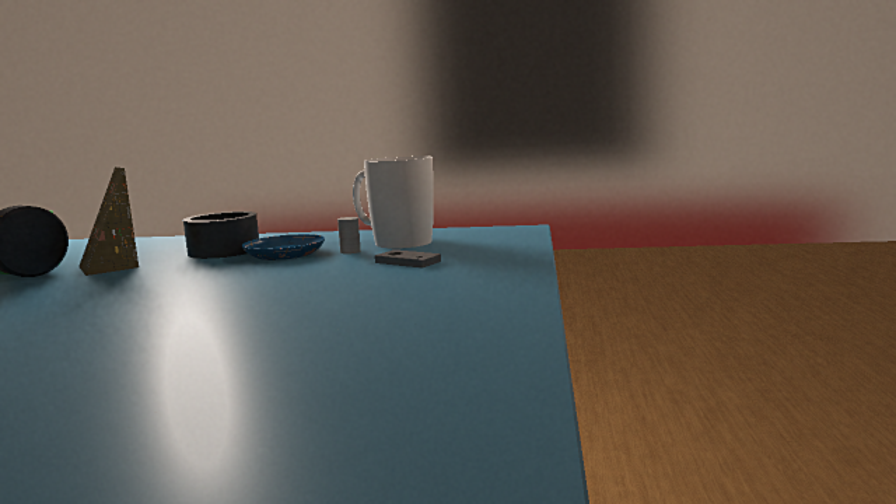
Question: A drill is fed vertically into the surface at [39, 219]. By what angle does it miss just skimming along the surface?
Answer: Approx. 1°.

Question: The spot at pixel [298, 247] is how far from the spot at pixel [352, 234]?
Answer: Approx. 67mm.

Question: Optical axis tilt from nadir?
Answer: Approx. 79°.

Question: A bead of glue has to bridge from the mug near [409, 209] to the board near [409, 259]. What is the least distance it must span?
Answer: Approx. 54mm.

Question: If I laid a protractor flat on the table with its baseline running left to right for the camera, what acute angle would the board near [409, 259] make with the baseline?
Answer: Approx. 35°.

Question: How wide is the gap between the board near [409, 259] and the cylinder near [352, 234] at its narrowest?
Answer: Approx. 64mm.

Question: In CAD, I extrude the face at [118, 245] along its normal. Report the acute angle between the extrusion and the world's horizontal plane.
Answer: Approx. 0°.

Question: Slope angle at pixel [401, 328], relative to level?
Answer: Approx. 0°.

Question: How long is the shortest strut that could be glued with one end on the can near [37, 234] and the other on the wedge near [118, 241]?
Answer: Approx. 20mm.

